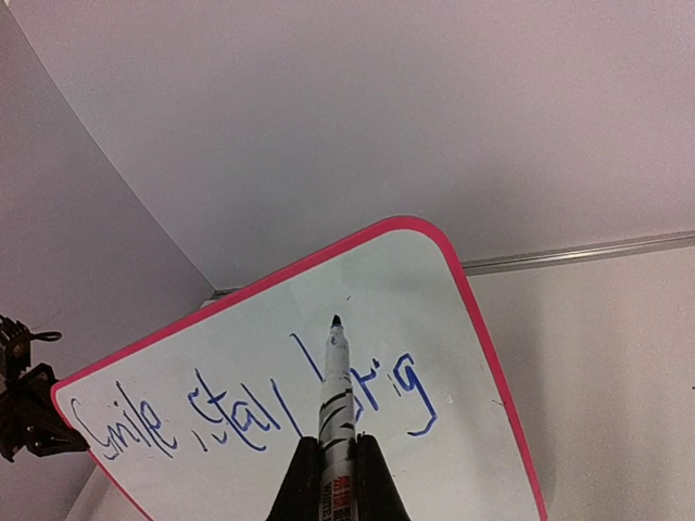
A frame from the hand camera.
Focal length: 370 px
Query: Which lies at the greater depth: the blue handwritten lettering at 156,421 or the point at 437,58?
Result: The point at 437,58.
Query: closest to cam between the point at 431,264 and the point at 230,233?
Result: The point at 431,264.
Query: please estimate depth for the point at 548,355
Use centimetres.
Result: About 36.2cm.
